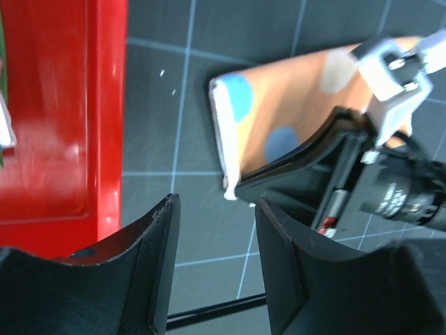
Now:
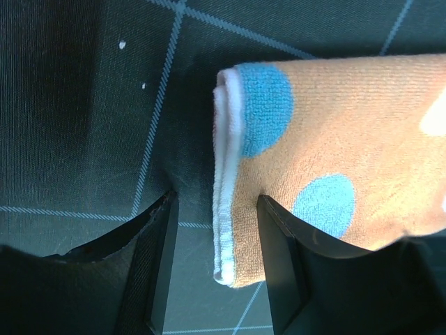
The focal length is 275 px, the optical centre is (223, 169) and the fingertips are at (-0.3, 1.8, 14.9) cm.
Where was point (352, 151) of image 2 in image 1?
[288, 110]
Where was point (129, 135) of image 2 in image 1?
[169, 120]
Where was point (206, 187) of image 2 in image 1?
[213, 145]
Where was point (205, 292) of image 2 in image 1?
[222, 223]
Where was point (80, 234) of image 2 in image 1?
[145, 186]
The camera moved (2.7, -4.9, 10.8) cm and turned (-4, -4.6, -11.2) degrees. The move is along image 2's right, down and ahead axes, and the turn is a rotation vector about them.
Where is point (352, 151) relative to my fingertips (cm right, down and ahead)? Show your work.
Same point in image 1: (288, 110)
Lens distortion: small
Without the rotation = (288, 110) rotated by (4, 4.6, 11.2) degrees = (326, 105)
Shift in y = 105 - 151 = -46 px
Pixels from centre = 105 - 169 = -64 px
Depth = (focal length * move down - pixels from centre * move ahead) / shift = (275 * (-4.9) - (-64) * 10.8) / (-46) = (-1347.5 - (-691.2)) / (-46) = -656.3 / (-46) = 14.3 cm
Right of the camera = (x - centre x) * depth / focal length = (352 - 223) * 14.3 / 275 = 6.7 cm
Down from the camera = (y - centre y) * depth / focal length = (151 - 169) * 14.3 / 275 = -0.9 cm
From the fingertips = (right, down, depth) - fingertips = (6.7, -0.9, 14.3) - (-0.3, 1.8, 14.9) = (7.0, -2.7, -0.6) cm
Between the fingers? no
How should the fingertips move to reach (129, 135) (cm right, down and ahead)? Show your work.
Same point in image 1: (169, 120)
Lens distortion: small
Without the rotation = (169, 120) rotated by (4, 4.6, 11.2) degrees = (203, 93)
Shift in x = 203 - 129 = 74 px
Pixels from centre = 203 - 223 = -20 px
Depth = (focal length * move right - pixels from centre * move ahead) / shift = (275 * 2.7 - (-20) * 10.8) / 74 = (742.5 - (-216)) / 74 = 958.5 / 74 = 13.0 cm
Right of the camera = (x - centre x) * depth / focal length = (129 - 223) * 13.0 / 275 = -4.4 cm
Down from the camera = (y - centre y) * depth / focal length = (135 - 169) * 13.0 / 275 = -1.6 cm
From the fingertips = (right, down, depth) - fingertips = (-4.4, -1.6, 13.0) - (-0.3, 1.8, 14.9) = (-4.1, -3.4, -1.9) cm
Between the fingers? no
